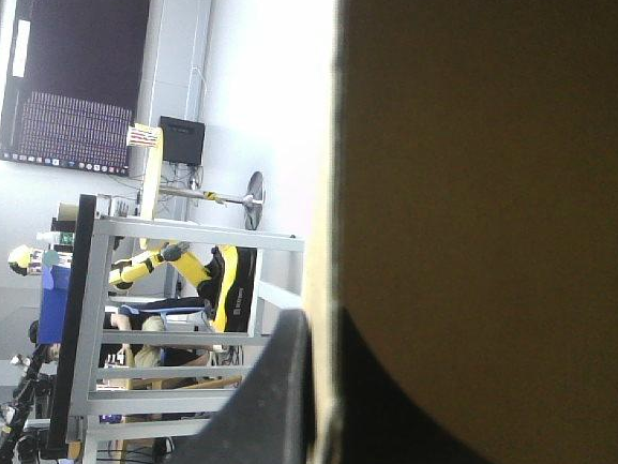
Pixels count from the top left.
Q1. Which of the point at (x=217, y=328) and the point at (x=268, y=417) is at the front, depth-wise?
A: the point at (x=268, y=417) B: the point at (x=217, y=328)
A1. A: the point at (x=268, y=417)

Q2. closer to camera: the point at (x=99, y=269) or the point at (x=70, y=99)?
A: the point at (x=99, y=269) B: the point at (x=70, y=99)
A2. A: the point at (x=99, y=269)

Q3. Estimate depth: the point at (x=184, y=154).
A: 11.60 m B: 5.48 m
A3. B: 5.48 m

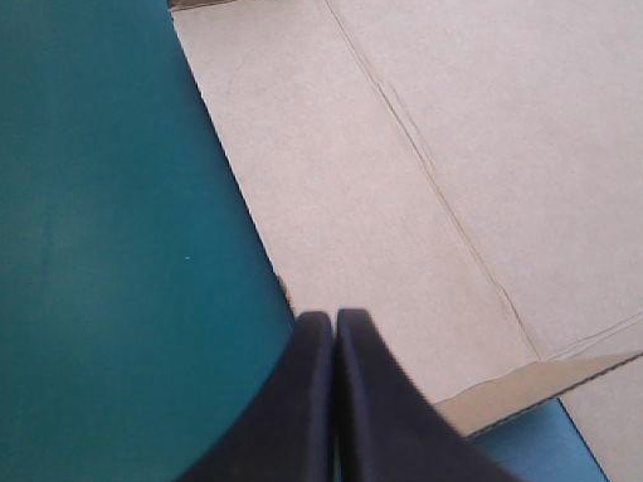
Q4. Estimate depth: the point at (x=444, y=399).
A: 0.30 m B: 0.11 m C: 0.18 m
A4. A: 0.30 m

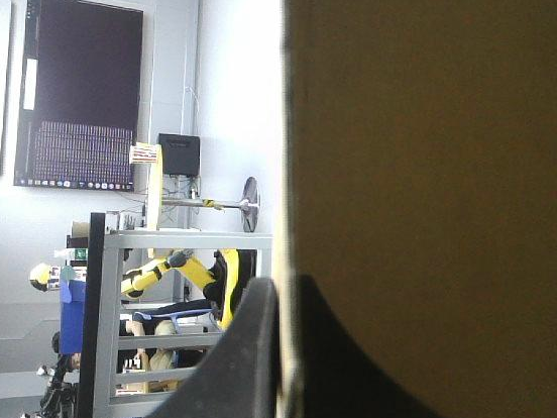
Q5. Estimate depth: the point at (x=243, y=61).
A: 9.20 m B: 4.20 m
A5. B: 4.20 m

